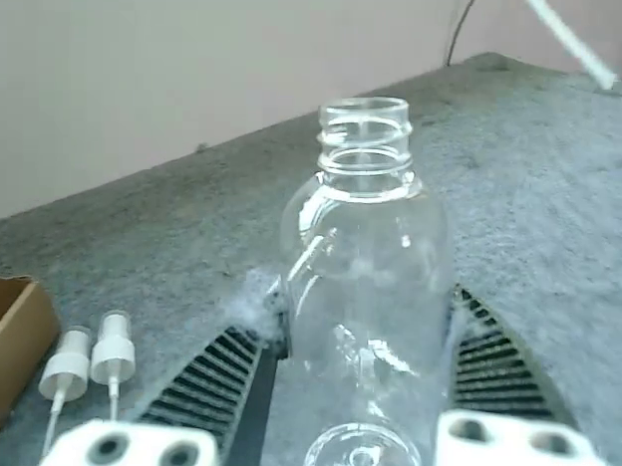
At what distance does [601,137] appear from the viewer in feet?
1.451

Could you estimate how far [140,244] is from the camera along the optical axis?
0.361 m

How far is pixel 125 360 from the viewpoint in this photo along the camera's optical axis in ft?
0.811

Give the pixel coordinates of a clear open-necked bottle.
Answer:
(366, 264)

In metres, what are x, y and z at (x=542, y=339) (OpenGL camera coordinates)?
(0.130, -0.060, -0.254)

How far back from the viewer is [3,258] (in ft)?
1.179

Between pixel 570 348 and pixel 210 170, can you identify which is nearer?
pixel 570 348

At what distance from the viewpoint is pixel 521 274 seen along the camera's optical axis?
0.297 meters

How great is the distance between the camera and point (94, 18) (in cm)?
38.5

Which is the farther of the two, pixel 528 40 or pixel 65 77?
pixel 528 40

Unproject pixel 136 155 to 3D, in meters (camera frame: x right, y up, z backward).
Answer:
(-0.177, 0.078, -0.456)

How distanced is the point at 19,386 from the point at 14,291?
2.30 inches

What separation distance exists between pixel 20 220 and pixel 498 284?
40.1cm

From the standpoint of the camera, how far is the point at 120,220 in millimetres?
391

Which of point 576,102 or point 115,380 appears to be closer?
point 115,380

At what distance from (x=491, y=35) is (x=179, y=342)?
0.660 meters

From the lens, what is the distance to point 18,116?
38.5 cm

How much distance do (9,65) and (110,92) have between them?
0.262 feet
